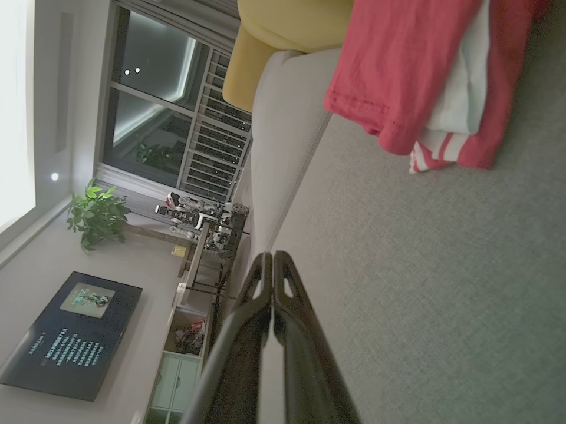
Input: From where this photo was taken, how far away is the spot at pixel 204,152?
A. 2.0 meters B. 0.9 meters C. 4.2 meters D. 8.9 meters
Output: C.
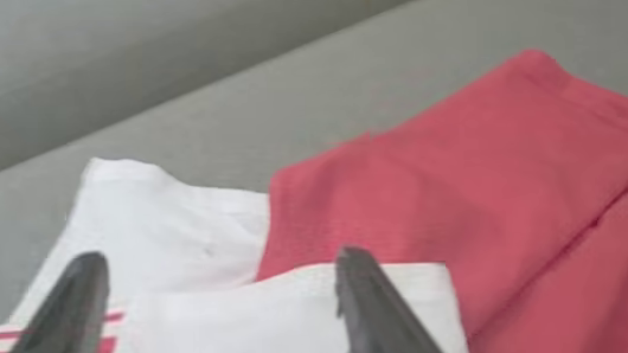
Input: From where this photo was taken, how far away is the spot at pixel 375,175?
A. 0.9 meters B. 0.3 meters C. 0.5 meters D. 0.1 meters
Output: B.
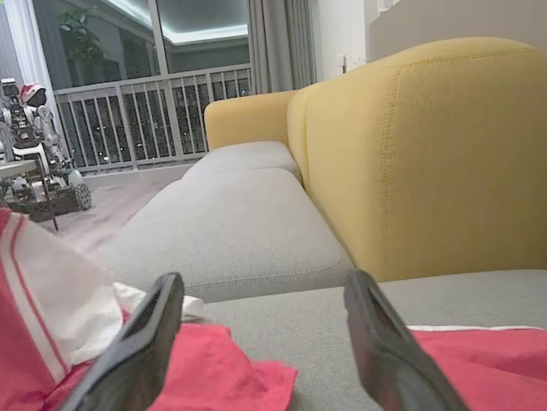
Input: From where this photo was taken, how far away is the spot at pixel 518,199?
A. 1.2 meters B. 0.3 meters C. 0.2 meters D. 0.6 meters
Output: D.
